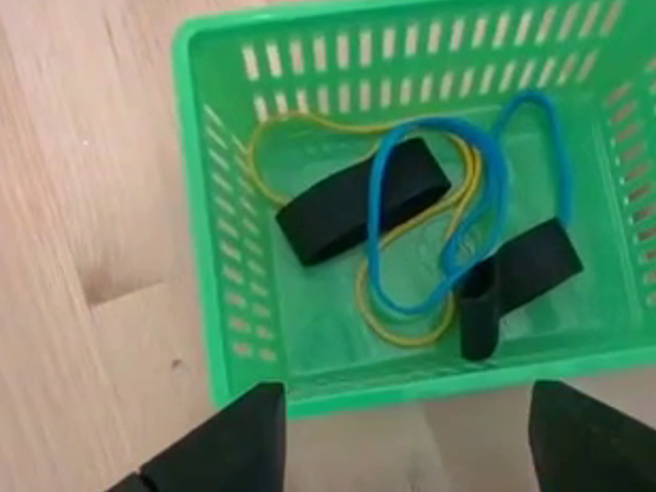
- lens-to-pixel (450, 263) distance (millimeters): 236
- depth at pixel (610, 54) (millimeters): 232
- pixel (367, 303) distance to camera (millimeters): 236
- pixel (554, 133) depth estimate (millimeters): 247
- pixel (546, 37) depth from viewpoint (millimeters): 223
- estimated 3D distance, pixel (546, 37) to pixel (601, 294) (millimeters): 88
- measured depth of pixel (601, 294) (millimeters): 236
